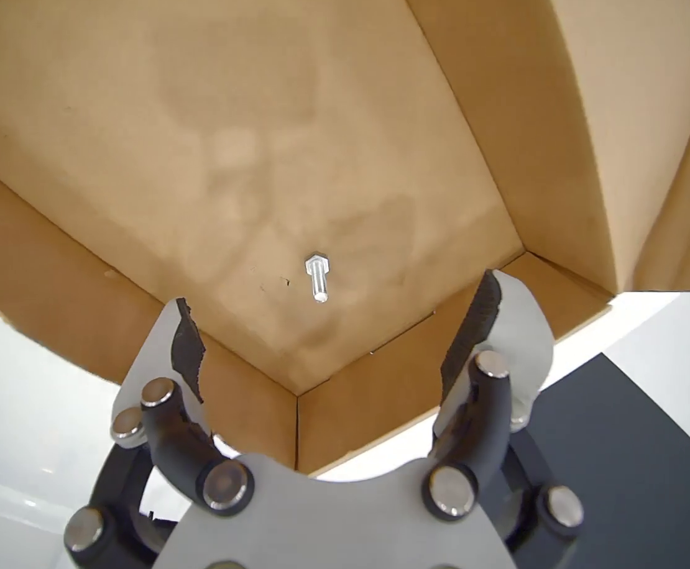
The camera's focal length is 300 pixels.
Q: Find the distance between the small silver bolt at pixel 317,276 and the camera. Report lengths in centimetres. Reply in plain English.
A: Along the camera's viewing axis, the small silver bolt at pixel 317,276 is 17.2 centimetres out.
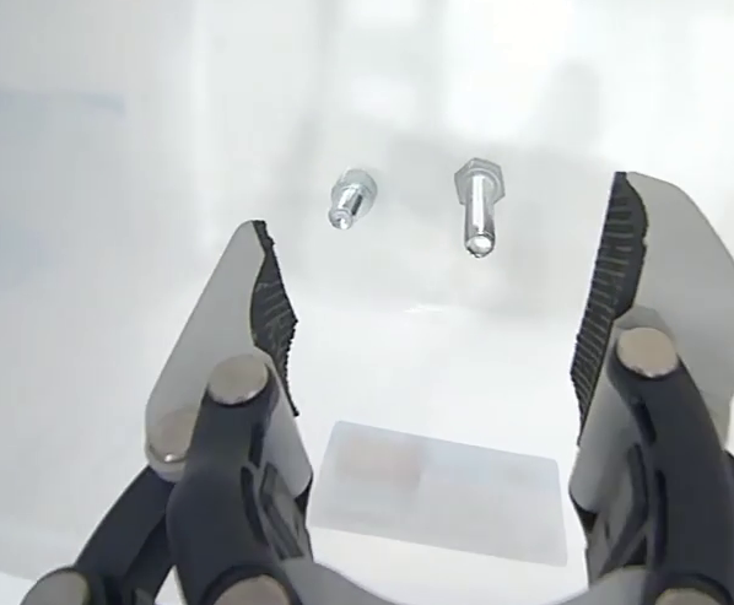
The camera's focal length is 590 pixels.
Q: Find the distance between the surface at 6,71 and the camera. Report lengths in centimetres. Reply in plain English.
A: Along the camera's viewing axis, the surface at 6,71 is 11.1 centimetres out.
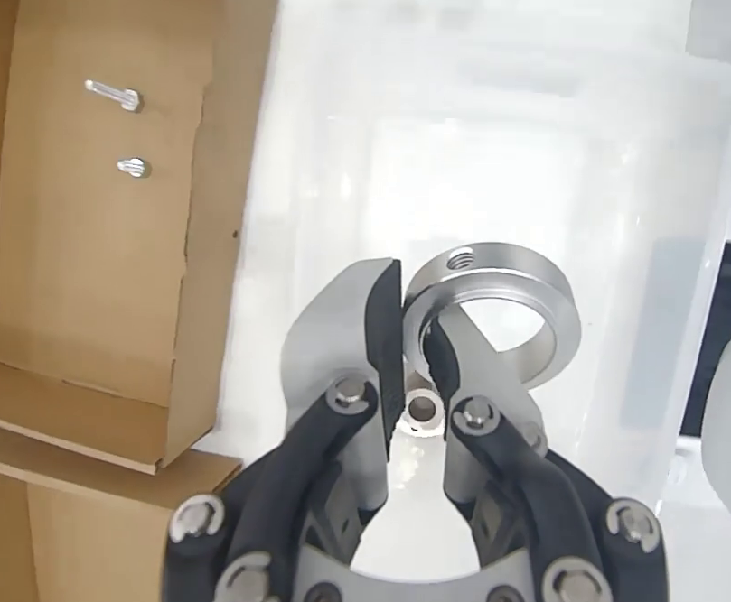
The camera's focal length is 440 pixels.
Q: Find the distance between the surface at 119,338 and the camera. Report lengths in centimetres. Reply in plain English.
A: Along the camera's viewing axis, the surface at 119,338 is 35.2 centimetres out.
